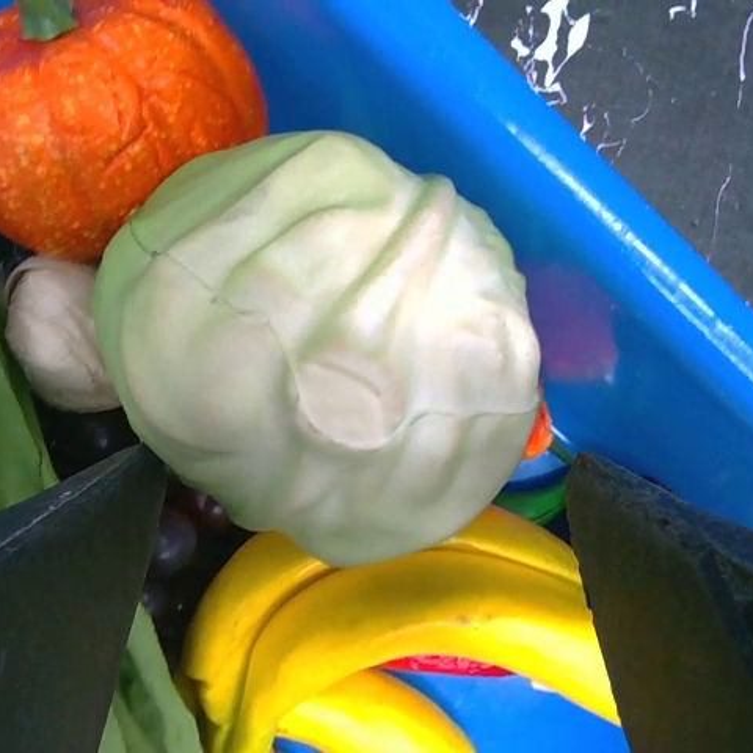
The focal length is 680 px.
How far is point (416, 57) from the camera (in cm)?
12.9
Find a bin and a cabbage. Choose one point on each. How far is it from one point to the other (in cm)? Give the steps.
Bin: pixel (659, 361), depth ≈ 15.8 cm
Cabbage: pixel (314, 330), depth ≈ 11.3 cm
Offset across the image ≈ 7.7 cm
Depth offset = 15.8 - 11.3 = 4.5 cm
Total distance = sqrt(offset across the image^2 + depth offset^2) = sqrt(7.7^2 + 4.5^2) = 8.9 cm
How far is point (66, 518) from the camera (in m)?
0.10
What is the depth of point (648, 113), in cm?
26.0
